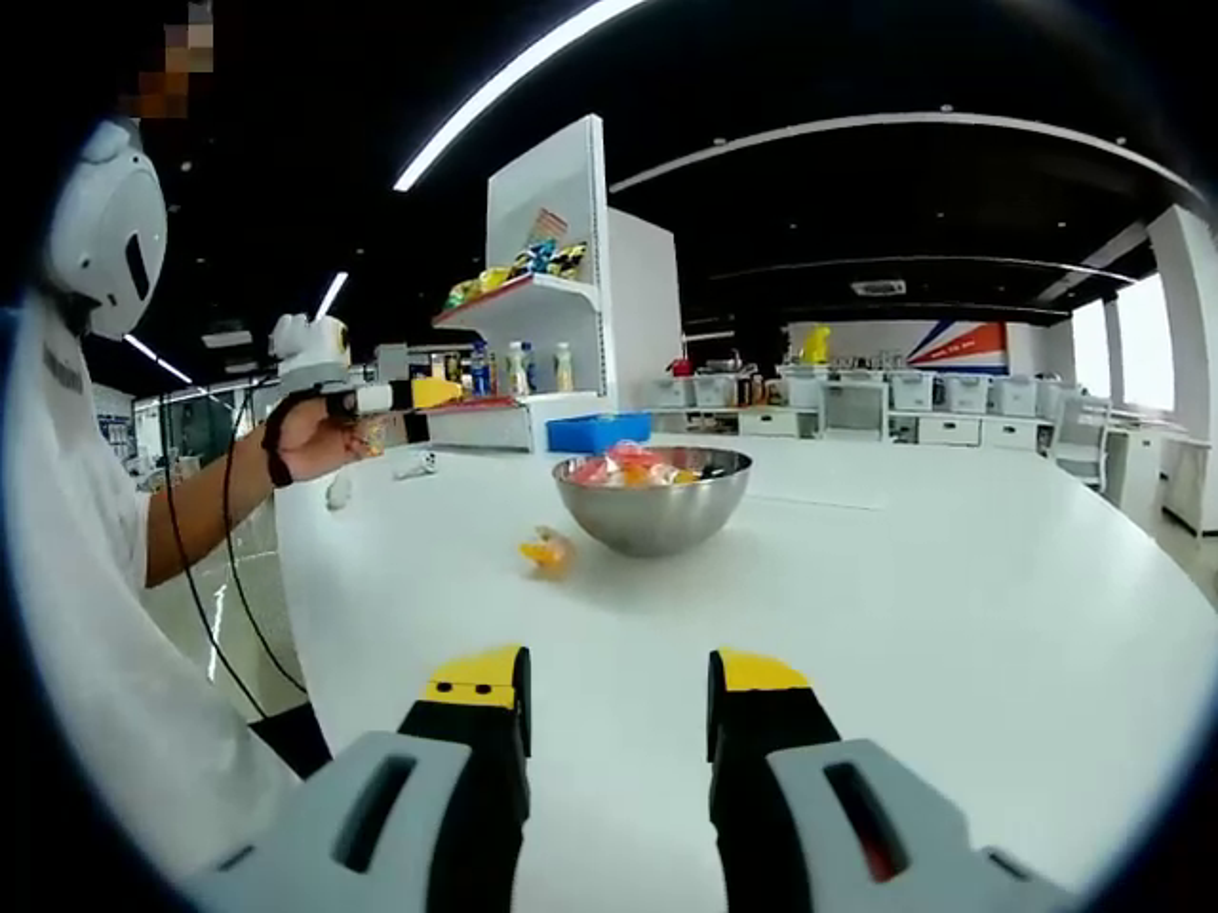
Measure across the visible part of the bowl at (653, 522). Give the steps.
Real size ~ 15.6 cm
Edges: (564, 502), (739, 502)
Size in the image = 739 - 564 = 175 px
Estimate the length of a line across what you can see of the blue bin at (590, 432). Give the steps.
Real size ~ 30.5 cm
Edges: (549, 437), (650, 431)
Size in the image = sqrt((650 - 549)**2 + (437 - 431)**2) = 101 px
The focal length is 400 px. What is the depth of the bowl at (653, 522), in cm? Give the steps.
Distance from the camera = focal length * real size / size in the image = 400 * 15.6 / 175 = 35.7 cm
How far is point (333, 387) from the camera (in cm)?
28.0
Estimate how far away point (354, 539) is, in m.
0.462
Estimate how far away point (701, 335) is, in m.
6.786
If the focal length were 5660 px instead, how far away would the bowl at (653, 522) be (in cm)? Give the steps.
Distance from the camera = focal length * real size / size in the image = 5660 * 15.6 / 175 = 504.5 cm
